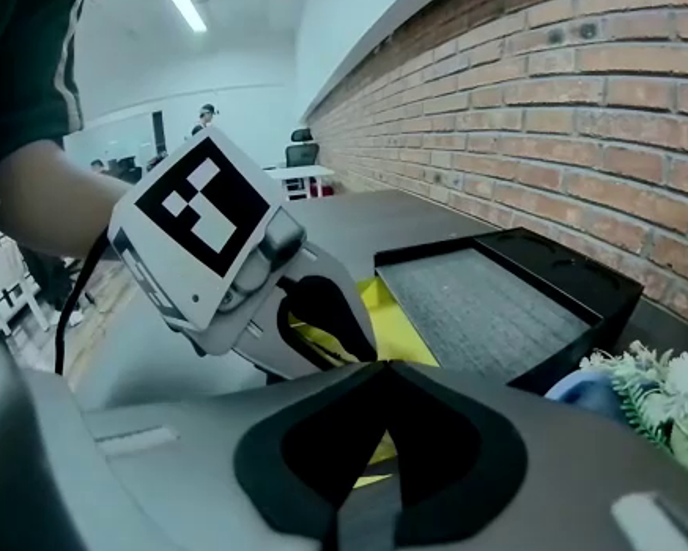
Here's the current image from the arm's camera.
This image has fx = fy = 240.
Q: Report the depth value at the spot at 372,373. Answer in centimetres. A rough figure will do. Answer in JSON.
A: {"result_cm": 10}
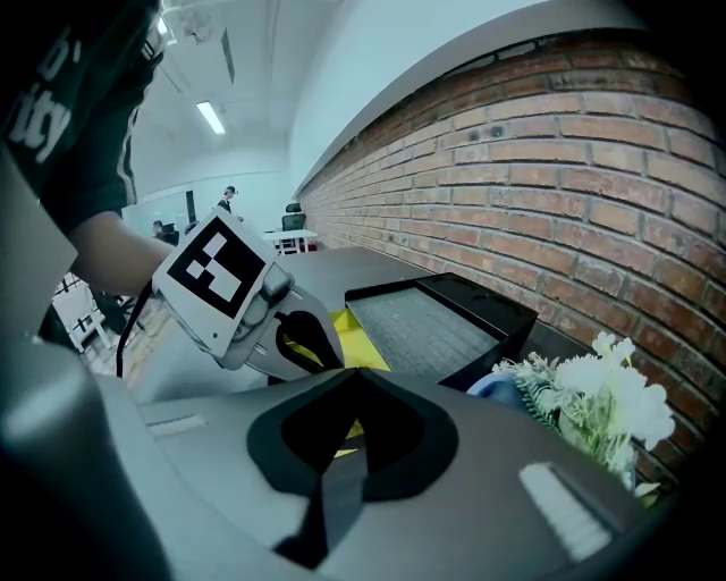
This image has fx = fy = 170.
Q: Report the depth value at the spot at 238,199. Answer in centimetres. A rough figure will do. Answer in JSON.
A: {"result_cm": 330}
